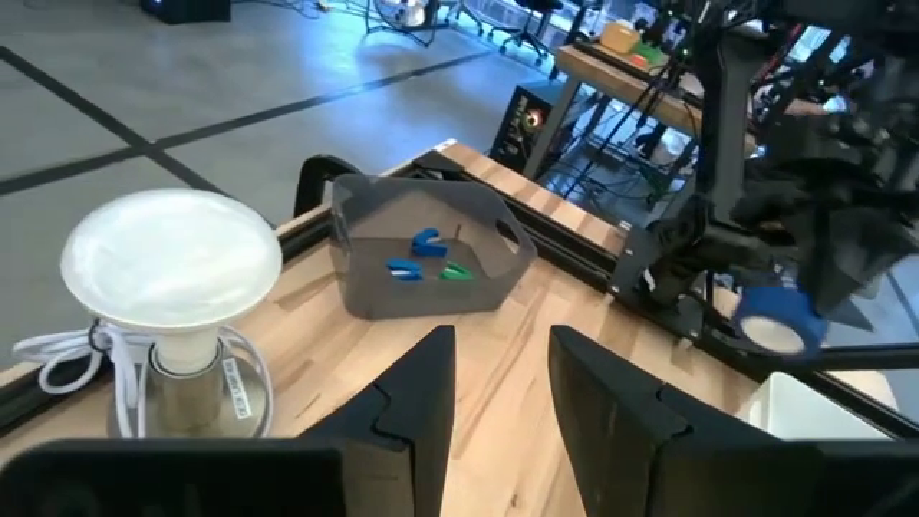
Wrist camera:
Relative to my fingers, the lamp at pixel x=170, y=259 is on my left.
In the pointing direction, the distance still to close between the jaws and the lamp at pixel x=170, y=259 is 11.1 centimeters.
